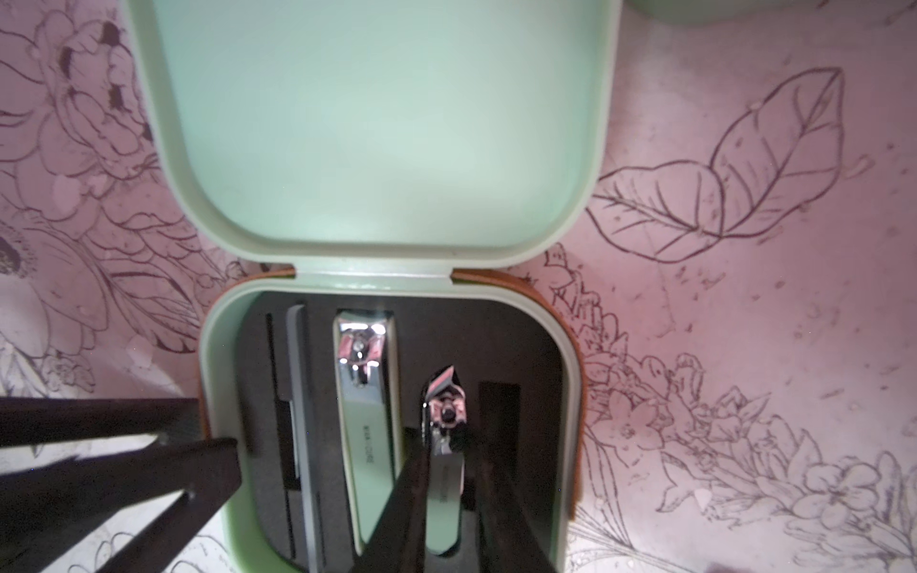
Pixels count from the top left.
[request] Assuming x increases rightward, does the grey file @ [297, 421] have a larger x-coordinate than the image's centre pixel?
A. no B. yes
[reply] A
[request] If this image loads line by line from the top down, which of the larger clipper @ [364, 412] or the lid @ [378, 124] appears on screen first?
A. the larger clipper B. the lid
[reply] B
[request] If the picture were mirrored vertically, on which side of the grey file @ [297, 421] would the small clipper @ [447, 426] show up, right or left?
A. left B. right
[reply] B
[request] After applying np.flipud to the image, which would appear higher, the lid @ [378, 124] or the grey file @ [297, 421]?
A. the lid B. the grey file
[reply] B
